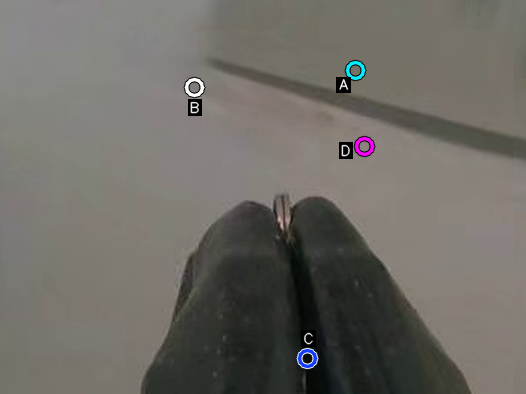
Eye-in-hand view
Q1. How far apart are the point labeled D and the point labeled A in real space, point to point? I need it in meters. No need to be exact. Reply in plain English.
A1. Approximately 0.05 m.

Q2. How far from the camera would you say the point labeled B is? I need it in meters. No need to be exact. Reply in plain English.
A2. I'd estimate 0.44 m.

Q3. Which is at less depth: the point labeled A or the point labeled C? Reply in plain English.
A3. The point labeled C is the nearer one.

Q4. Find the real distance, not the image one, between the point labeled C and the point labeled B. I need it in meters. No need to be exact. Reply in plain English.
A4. approx 0.39 m

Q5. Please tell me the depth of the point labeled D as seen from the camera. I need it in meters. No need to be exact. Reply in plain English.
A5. It's 0.40 m away.

